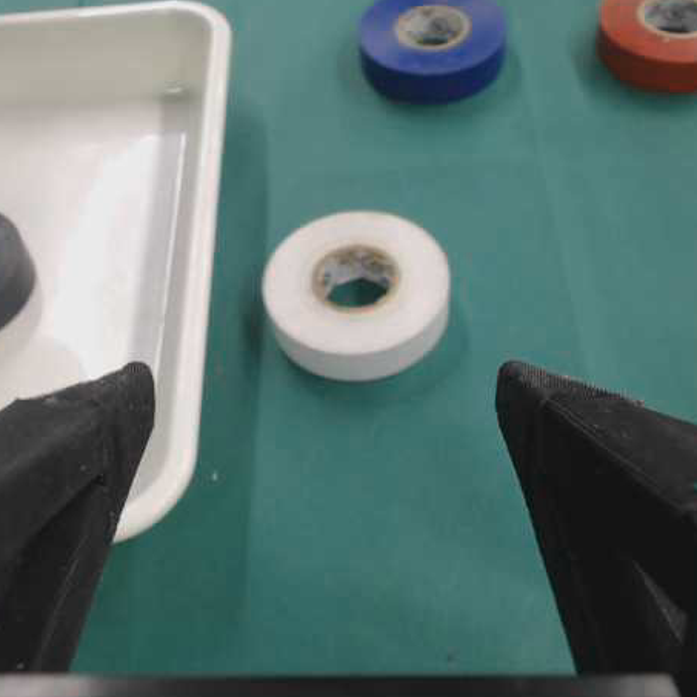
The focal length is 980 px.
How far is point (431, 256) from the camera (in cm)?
39.9
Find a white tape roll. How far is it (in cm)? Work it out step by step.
Location: (340, 342)
Opposite edges: (263, 296), (448, 296)
Size in pixels = 448 - 263 = 185 px
Physical size ≈ 7.4 cm
Depth = focal length · physical size / size in pixels = 980 · 7.4 / 185 = 39.2 cm
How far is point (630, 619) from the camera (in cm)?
12.6
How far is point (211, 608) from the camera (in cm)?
34.0
